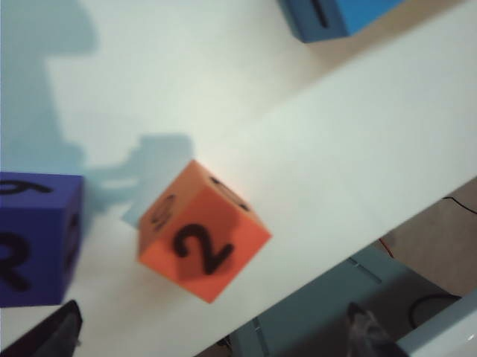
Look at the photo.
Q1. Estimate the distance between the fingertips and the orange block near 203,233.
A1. about 3.1 in

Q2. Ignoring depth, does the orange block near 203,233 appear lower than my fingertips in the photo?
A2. no

